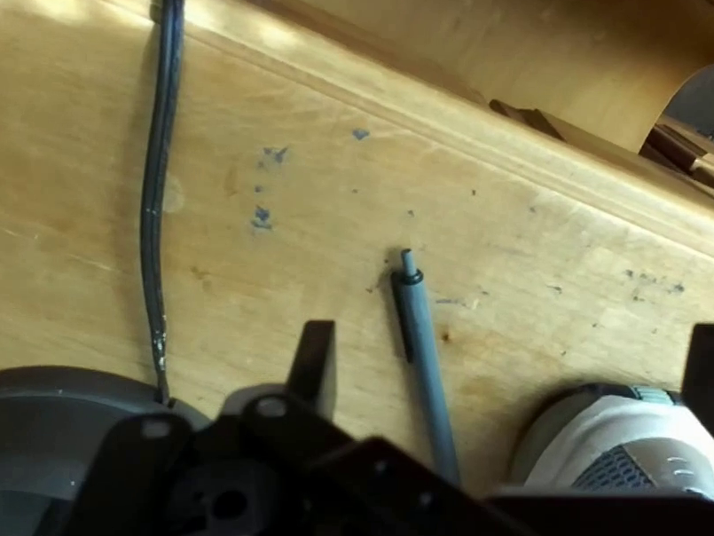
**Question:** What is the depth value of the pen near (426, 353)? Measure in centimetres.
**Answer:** about 26.7cm

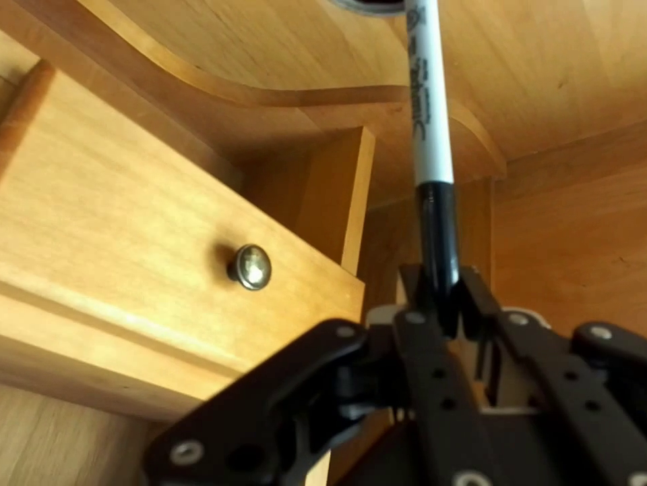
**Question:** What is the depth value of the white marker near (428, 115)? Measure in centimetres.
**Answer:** about 16.2cm

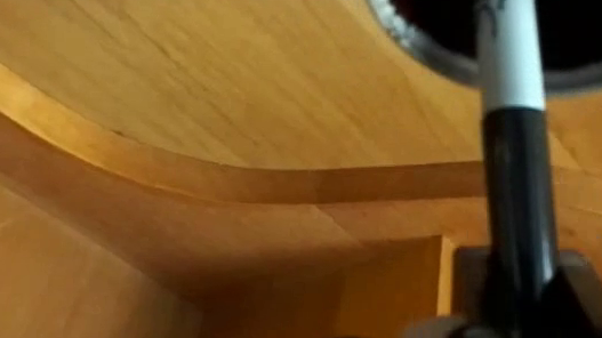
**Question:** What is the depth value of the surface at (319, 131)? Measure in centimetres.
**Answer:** about 32.4cm

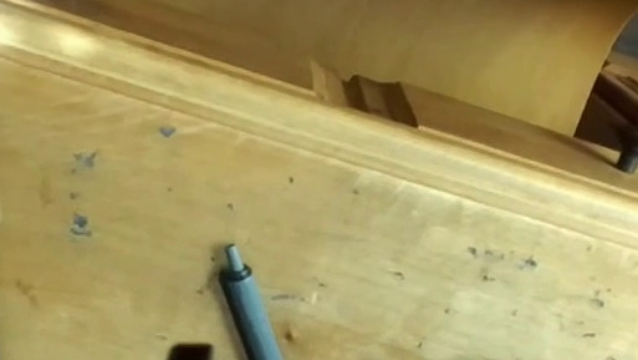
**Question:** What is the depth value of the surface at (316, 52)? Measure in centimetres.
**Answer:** about 68.2cm

